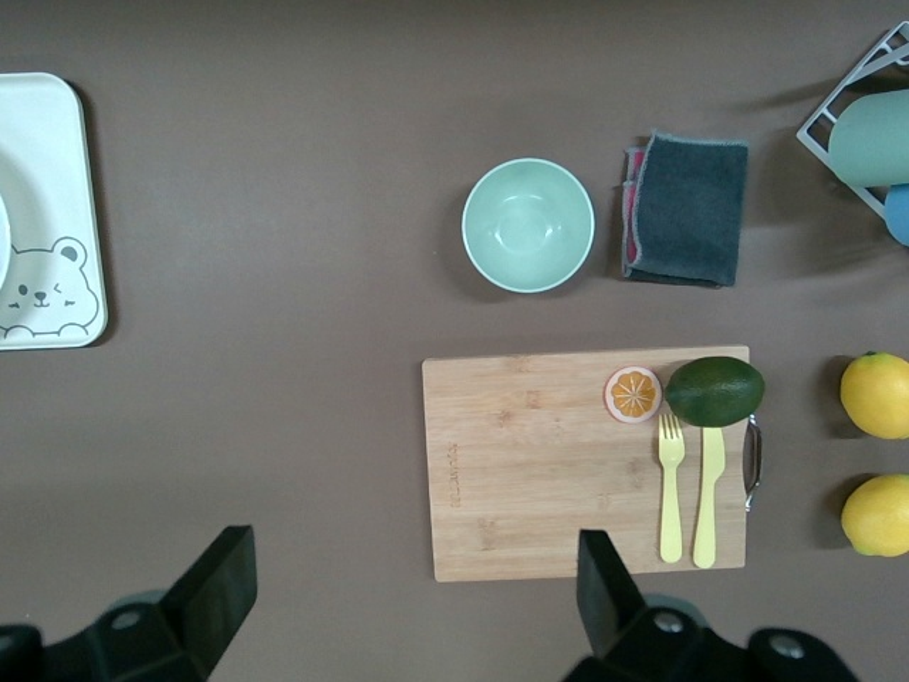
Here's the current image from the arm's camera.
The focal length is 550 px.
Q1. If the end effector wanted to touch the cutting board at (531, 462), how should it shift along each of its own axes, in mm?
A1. right by 90 mm; down by 109 mm; forward by 391 mm

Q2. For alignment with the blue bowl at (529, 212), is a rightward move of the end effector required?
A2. yes

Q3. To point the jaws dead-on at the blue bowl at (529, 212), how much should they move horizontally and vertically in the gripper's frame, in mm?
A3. right by 84 mm; up by 143 mm

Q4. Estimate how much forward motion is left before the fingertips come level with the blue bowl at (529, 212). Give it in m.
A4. 0.389 m

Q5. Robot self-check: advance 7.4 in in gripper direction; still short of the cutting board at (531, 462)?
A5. yes

